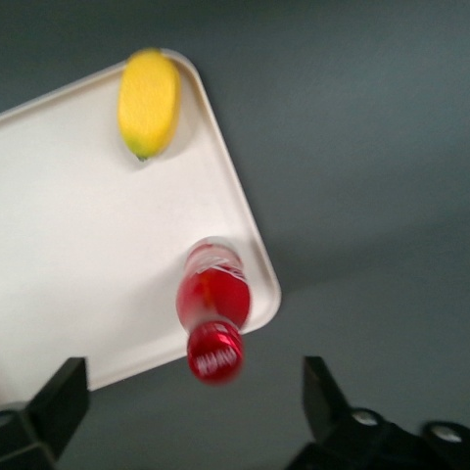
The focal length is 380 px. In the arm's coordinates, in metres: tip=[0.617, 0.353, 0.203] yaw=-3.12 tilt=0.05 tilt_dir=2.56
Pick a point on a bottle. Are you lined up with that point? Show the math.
Bottle: pixel (213, 291)
Where the gripper would land: (193, 322)
Error right in the image: about 0.012 m
Error up in the image: about 0.003 m
Image right, in the arm's axes = (cos(yaw), sin(yaw)) = (cos(-3.12), sin(-3.12)) = (-1.000, -0.022)
Image up, in the arm's axes = (-sin(yaw), cos(yaw)) = (0.022, -1.000)
Move = error right * image right + error up * image up = 0.012 * (-1.000, -0.022) + 0.003 * (0.022, -1.000) = (-0.012, -0.003) m
New position = tip + move = (0.617, 0.353) + (-0.012, -0.003) = (0.605, 0.350) m
Length of the move = sqrt((-0.012)^2 + (-0.003)^2) = 0.012 m
Lined up (within 0.02 m)? 0.012 < 0.02, so yes
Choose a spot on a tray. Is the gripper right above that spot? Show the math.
Tray: pixel (44, 242)
Where the gripper would land: (193, 322)
Error right in the image: about -0.147 m
Error up in the image: about 0.019 m
Image right, in the arm's axes = (cos(yaw), sin(yaw)) = (cos(-3.12), sin(-3.12)) = (-1.000, -0.022)
Image up, in the arm's axes = (-sin(yaw), cos(yaw)) = (0.022, -1.000)
Move = error right * image right + error up * image up = -0.147 * (-1.000, -0.022) + 0.019 * (0.022, -1.000) = (0.147, -0.016) m
New position = tip + move = (0.617, 0.353) + (0.147, -0.016) = (0.764, 0.337) m
Length of the move = sqrt(0.147^2 + (-0.016)^2) = 0.148 m
Lined up (within 0.02 m)? 0.148 >= 0.02, so no
